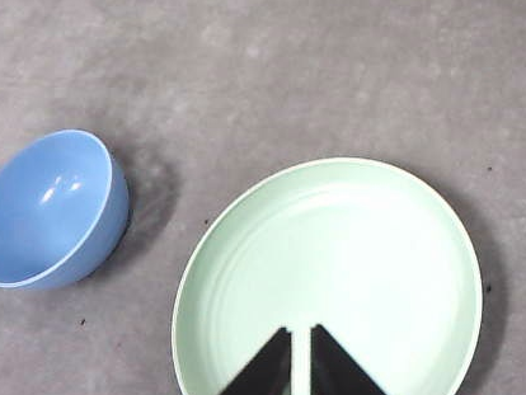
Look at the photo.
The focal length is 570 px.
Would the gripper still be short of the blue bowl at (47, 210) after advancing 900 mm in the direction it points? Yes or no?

no

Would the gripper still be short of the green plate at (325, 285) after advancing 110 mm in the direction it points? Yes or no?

yes

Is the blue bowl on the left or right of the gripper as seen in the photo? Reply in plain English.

Left, no doubt.

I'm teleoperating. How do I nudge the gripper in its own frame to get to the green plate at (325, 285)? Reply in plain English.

It's 17 mm to the right, 110 mm down and 226 mm forward in the gripper's frame.

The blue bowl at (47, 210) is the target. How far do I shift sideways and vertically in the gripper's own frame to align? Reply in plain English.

The sideways and vertical offset from the gripper's axis to the blue bowl at (47, 210) is 218 mm to the left and 110 mm down.

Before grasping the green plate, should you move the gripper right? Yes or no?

yes

